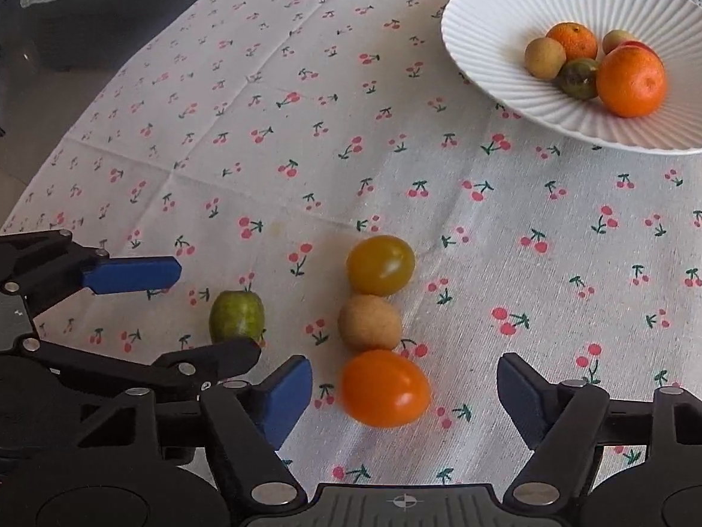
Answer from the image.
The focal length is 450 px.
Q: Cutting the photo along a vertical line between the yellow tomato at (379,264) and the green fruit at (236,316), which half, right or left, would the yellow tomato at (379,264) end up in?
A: right
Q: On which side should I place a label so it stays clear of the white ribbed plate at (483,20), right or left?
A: left
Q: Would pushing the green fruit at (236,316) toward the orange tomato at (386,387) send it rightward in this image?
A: yes
